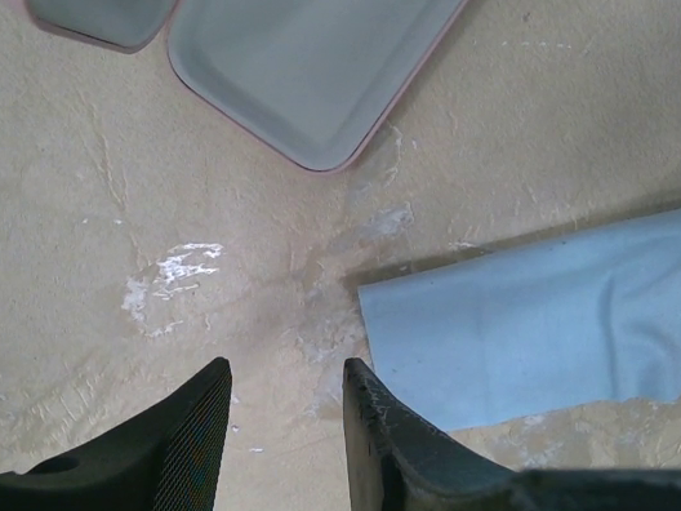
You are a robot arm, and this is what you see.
Of the blue cloth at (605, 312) and the pinkish case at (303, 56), the one with less distance to the fingertips is the pinkish case.
